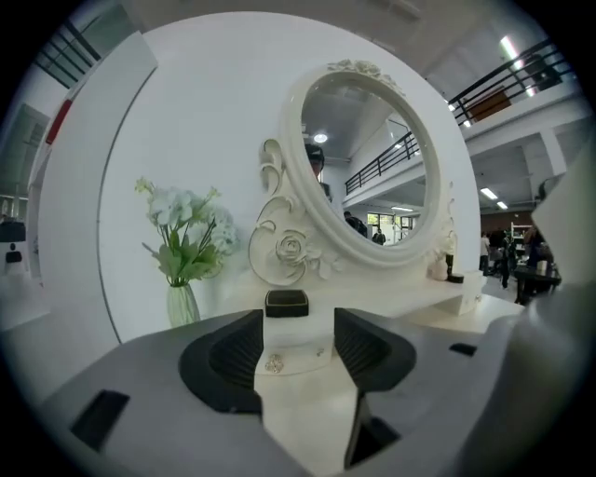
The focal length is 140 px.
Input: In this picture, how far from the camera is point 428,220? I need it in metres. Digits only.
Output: 0.332
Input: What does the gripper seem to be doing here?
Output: It seems to be reaching towards the small items on the dressing table, with its jaws open.
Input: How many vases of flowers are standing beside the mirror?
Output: There is one vase of flowers.
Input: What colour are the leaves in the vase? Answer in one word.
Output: Green
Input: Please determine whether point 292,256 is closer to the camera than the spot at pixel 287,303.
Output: no
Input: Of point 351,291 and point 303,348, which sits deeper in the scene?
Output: point 351,291
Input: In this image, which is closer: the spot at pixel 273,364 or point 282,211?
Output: spot at pixel 273,364
